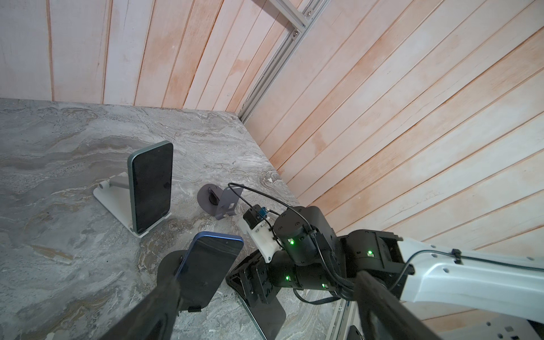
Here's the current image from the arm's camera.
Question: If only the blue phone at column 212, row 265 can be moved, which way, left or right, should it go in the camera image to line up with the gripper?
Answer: Right

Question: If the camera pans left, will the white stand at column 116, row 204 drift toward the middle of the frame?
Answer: Yes

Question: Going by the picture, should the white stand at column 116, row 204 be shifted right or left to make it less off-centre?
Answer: Right

